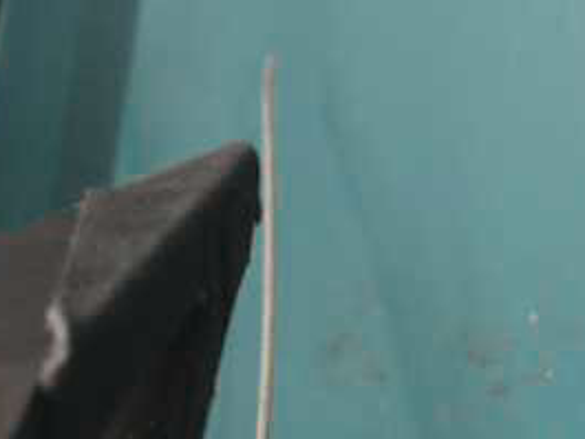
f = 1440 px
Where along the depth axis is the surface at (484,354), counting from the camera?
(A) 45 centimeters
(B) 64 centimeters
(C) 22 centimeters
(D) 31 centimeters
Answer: D
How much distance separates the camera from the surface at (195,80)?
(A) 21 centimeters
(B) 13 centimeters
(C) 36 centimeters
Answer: C
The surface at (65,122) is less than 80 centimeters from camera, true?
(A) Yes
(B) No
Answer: A
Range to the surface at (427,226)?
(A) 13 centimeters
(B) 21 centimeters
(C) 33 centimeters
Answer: C
